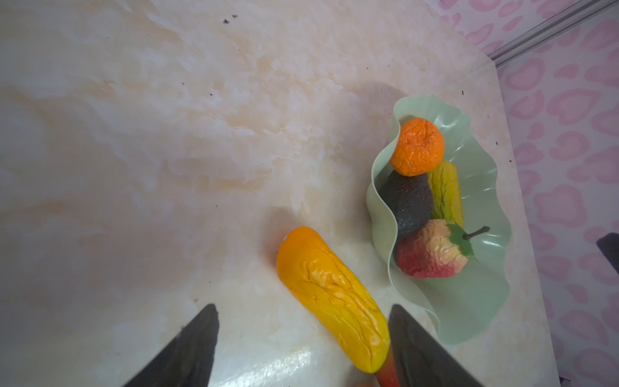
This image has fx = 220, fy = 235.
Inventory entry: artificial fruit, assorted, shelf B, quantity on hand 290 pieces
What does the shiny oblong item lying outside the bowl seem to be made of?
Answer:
It seems to be made of glossy plastic or a similar artificial material.
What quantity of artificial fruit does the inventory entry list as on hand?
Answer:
290 pieces
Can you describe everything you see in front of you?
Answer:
A pale, marbled surface holds a wavy-edged, light green bowl containing an orange fruit, a dark rounded item, a yellow oblong item and a red and yellow fruit with a stem. A larger orange-yellow oblong item lies on the surface outside the bowl, near my dark gripper fingers, with something reddish partly hidden beside it. Pink material with a heart-like pattern is visible past the edge of the surface.
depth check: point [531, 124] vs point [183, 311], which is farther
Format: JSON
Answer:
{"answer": "point [531, 124]"}
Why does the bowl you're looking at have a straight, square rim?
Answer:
The bowl's rim isn't straight or square; it is wavy and curved.
